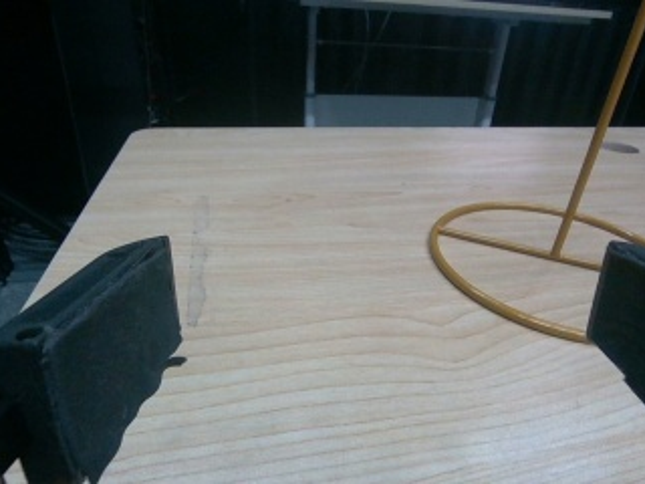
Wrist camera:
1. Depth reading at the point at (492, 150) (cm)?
47.6 cm
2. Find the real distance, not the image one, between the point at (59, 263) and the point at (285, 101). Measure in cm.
147.5 cm
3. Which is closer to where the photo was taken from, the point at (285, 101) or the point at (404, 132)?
the point at (404, 132)
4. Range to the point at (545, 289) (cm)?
24.5 cm
